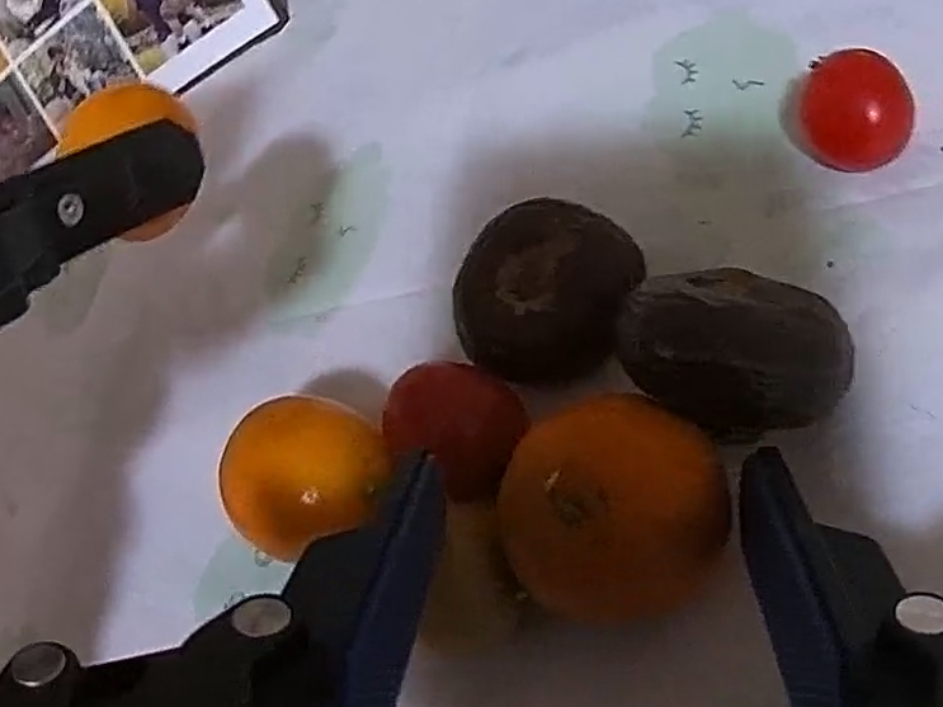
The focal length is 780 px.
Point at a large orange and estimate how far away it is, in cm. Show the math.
Location: (611, 504)
Opposite edges: (501, 525), (728, 489)
Size in pixels = sqrt((728 - 501)^2 + (525 - 489)^2) = 230 px
True size: about 3.6 cm
Depth = focal length * true size / size in pixels = 780 * 3.6 / 230 = 12.2 cm
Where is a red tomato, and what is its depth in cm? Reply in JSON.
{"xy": [858, 114], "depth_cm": 15.7}
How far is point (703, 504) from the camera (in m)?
0.113
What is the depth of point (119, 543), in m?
0.184
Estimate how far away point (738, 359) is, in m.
0.120
